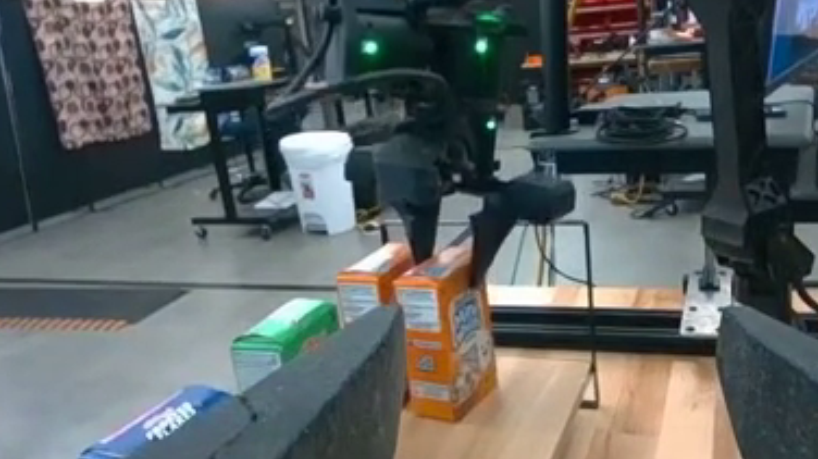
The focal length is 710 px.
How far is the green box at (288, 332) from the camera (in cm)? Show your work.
Physical size: about 8.2 cm
Endpoints: (233, 366), (333, 305)
Size in pixels = sqrt((333 - 233)^2 + (366 - 305)^2) = 117 px
Depth = focal length * physical size / size in pixels = 710 * 8.2 / 117 = 49.8 cm
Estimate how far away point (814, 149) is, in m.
1.192
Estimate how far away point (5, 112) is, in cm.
485.9
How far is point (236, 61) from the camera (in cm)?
439.7
